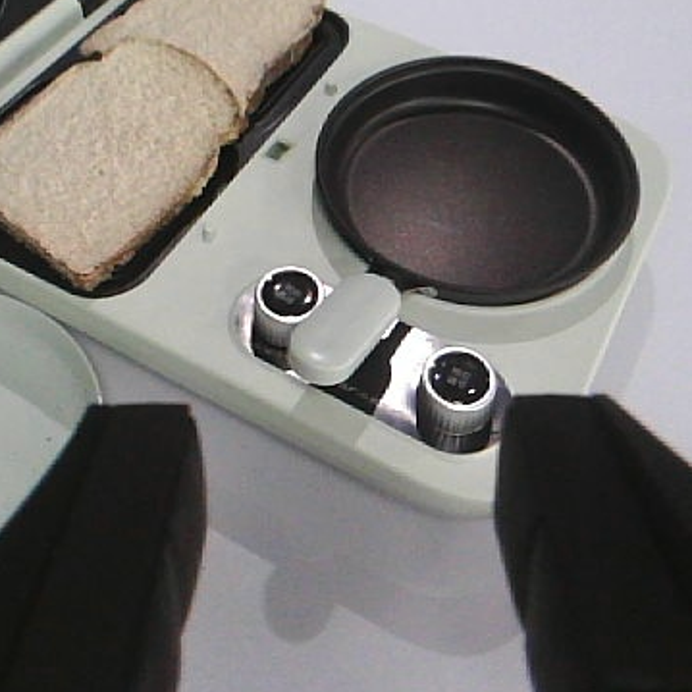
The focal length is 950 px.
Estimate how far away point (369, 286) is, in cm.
41.2
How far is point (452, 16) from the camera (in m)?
0.689
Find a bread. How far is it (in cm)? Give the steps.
Position in the image: (108, 153)
Opposite edges: (12, 233), (197, 58)
Apparent size = sqrt((197 - 12)**2 + (233 - 58)**2) = 255 px
Actual size ~ 13.6 cm
Depth = focal length * actual size / apparent size = 950 * 13.6 / 255 = 50.7 cm
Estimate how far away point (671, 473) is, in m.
0.090
